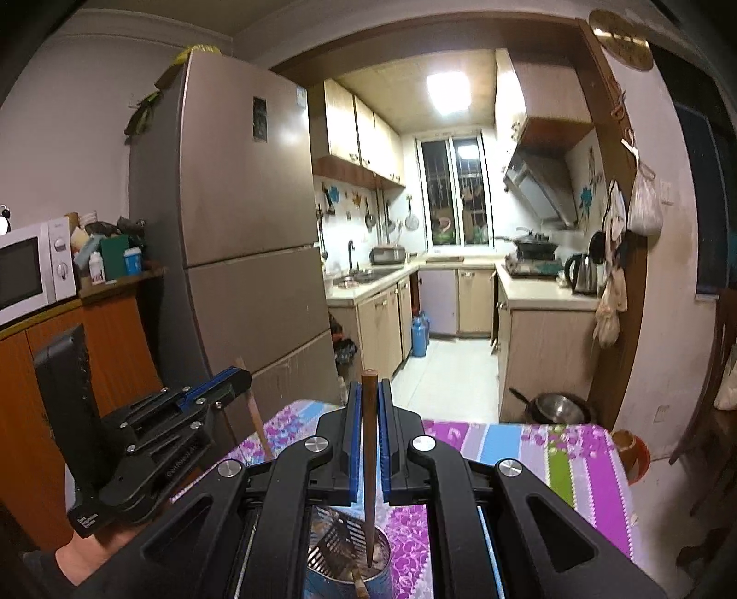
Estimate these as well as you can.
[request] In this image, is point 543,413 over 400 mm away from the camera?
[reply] Yes.
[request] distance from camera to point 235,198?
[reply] I'd say 707 mm.
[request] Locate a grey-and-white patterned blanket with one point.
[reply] I can't see the grey-and-white patterned blanket here.
